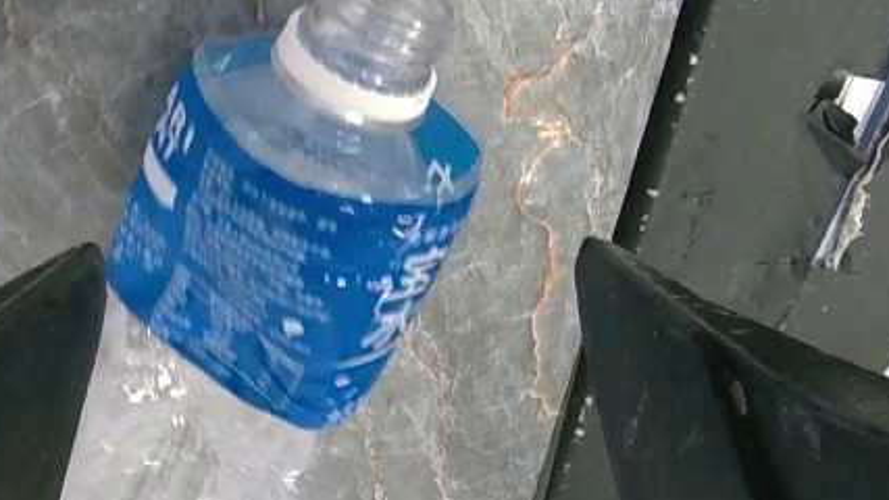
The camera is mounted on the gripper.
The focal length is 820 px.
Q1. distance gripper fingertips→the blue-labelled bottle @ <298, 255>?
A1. Roughly 0.8 cm.

